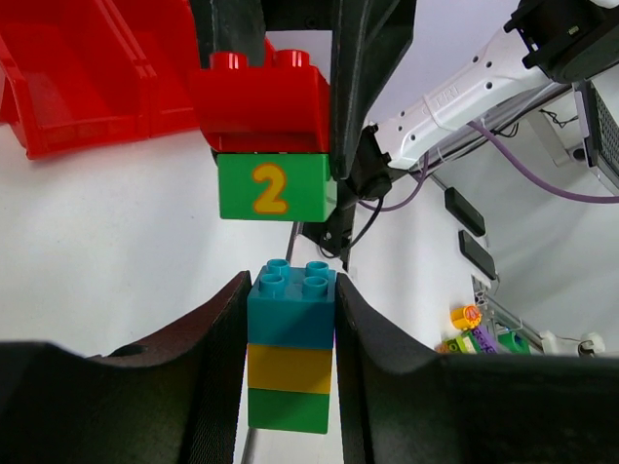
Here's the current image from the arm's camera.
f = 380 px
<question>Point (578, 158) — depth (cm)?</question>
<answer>Point (578, 158) sits about 78.4cm away.</answer>
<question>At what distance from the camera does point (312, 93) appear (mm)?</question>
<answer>I'd estimate 90mm.</answer>
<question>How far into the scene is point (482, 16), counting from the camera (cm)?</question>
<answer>64.5cm, roughly.</answer>
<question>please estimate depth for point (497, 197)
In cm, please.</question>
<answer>Point (497, 197) sits about 112.0cm away.</answer>
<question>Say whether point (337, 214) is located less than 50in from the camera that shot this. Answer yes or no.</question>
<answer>yes</answer>
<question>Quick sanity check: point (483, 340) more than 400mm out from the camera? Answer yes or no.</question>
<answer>yes</answer>
